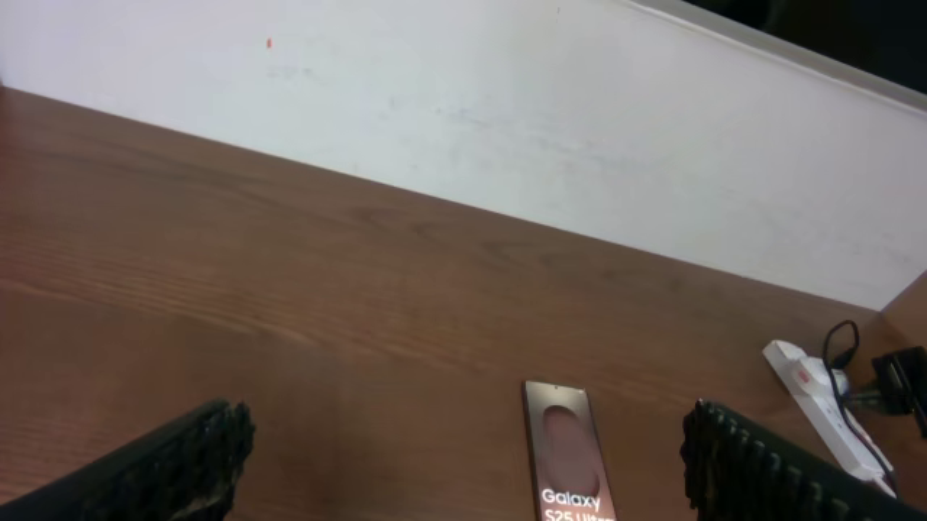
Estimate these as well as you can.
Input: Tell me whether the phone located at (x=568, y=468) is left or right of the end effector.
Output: right
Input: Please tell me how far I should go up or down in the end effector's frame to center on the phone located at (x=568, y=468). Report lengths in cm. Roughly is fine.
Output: down: 31
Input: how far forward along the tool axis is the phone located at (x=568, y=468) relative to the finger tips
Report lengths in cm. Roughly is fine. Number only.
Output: 25
